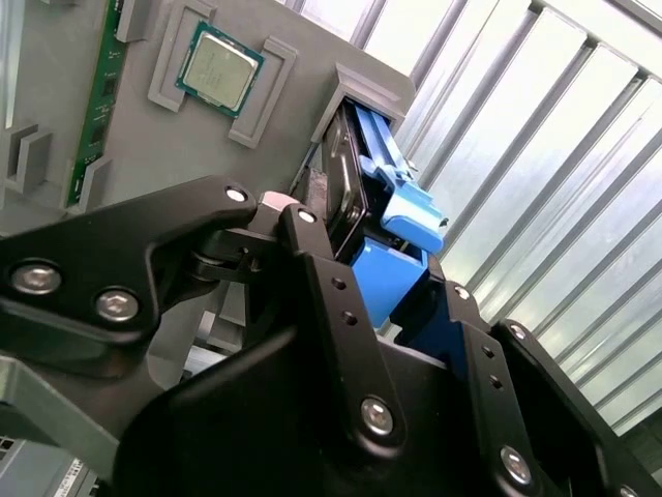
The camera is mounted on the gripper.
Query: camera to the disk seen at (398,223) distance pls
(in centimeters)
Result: It's about 10.3 cm away.
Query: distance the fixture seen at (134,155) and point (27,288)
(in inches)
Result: roughly 8.6 in
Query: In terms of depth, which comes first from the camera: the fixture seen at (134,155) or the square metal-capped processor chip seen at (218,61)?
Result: Looks like the square metal-capped processor chip.
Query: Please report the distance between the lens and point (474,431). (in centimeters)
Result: Looks like 7.1 cm.
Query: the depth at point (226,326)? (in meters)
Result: That's 0.336 m.
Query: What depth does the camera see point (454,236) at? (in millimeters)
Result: Estimated at 294 mm.
